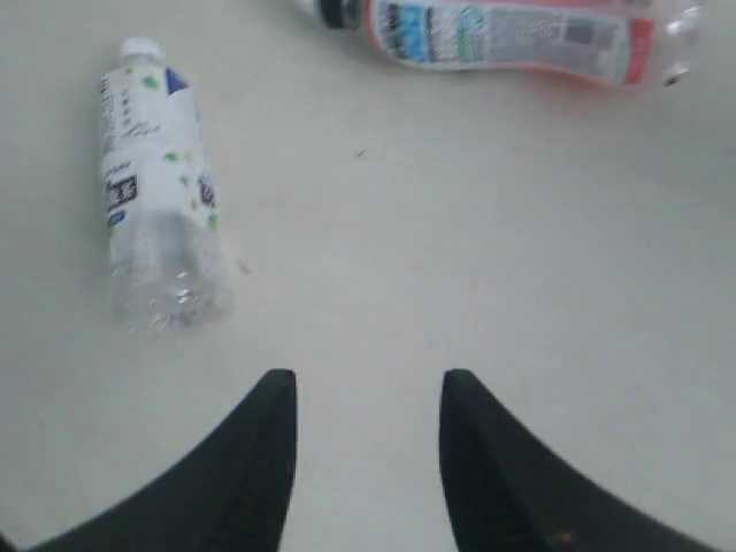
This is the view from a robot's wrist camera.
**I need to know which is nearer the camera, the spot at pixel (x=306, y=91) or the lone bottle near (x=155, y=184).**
The lone bottle near (x=155, y=184)

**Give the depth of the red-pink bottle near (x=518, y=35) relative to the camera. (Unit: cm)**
30.4 centimetres

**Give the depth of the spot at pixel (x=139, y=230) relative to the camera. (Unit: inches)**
12.6 inches

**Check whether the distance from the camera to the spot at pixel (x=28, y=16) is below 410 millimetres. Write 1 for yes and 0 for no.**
0

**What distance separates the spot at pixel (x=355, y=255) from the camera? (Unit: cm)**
34.6 centimetres

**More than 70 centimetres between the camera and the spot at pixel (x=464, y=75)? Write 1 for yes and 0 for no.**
0

